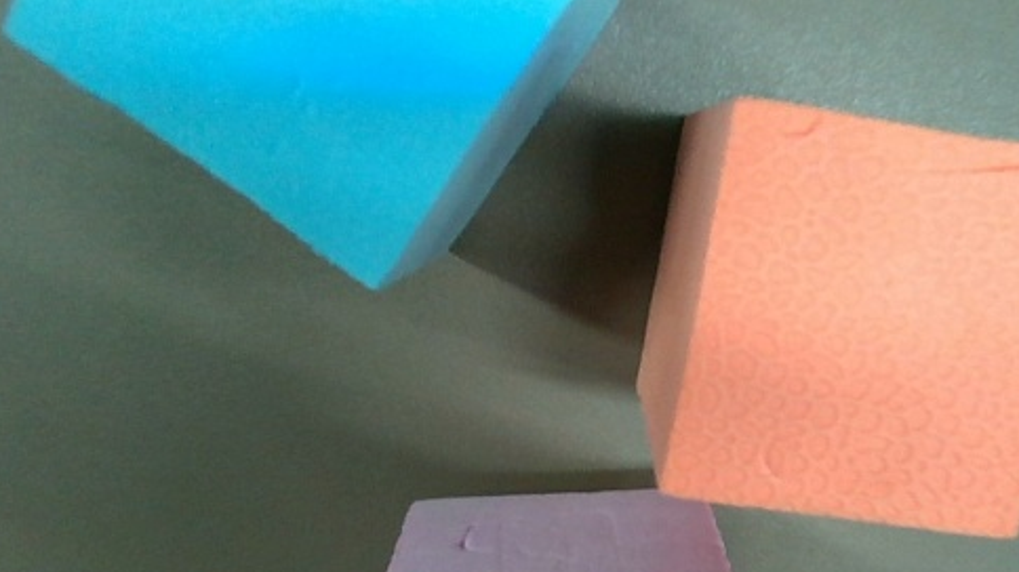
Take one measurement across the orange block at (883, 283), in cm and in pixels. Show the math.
Physical span ~ 5.8 cm
Endpoints: (845, 517), (909, 126)
Span in pixels = sqrt((909 - 845)**2 + (517 - 126)**2) = 396 px
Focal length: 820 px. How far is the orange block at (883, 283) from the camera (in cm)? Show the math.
Distance = focal length * physical span / span in pixels = 820 * 5.8 / 396 = 12.0 cm
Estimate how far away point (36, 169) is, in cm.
16.4
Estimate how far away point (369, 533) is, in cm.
19.0
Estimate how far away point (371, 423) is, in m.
0.182
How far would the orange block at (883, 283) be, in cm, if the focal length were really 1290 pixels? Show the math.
Distance = focal length * physical span / span in pixels = 1290 * 5.8 / 396 = 18.9 cm
